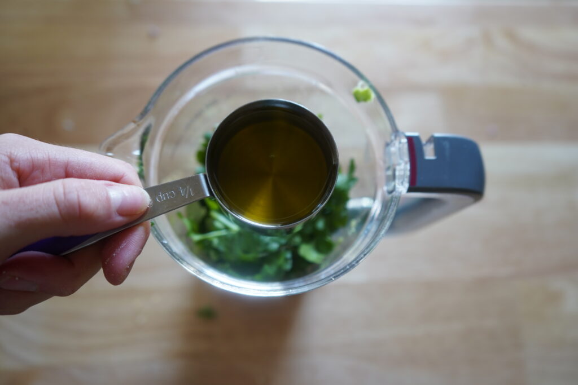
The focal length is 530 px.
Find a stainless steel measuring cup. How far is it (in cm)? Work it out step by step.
Pixel: (212, 182)
Endpoints: (18, 251), (328, 131)
Apparent size = √((328 − 18)² + (251 − 131)²) = 332 px
Physical size ≈ 14.8 cm
Depth = focal length × physical size ÷ apparent size = 530 × 14.8 ÷ 332 = 23.6 cm
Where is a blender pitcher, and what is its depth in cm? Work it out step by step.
Pixel: (352, 124)
Endpoints: (138, 115), (482, 190)
Apparent size = √((482 − 138)² + (190 − 115)²) = 352 px
Physical size ≈ 18.0 cm
Depth = focal length × physical size ÷ apparent size = 530 × 18.0 ÷ 352 = 27.1 cm
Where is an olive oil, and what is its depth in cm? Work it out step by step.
Pixel: (273, 166)
Endpoints: (208, 169), (337, 159)
Apparent size = √((337 − 208)² + (169 − 159)²) = 129 px
Physical size ≈ 6.0 cm
Depth = focal length × physical size ÷ apparent size = 530 × 6.0 ÷ 129 = 24.7 cm
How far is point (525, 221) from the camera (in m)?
0.328
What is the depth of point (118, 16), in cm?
32.3
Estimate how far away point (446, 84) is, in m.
0.331
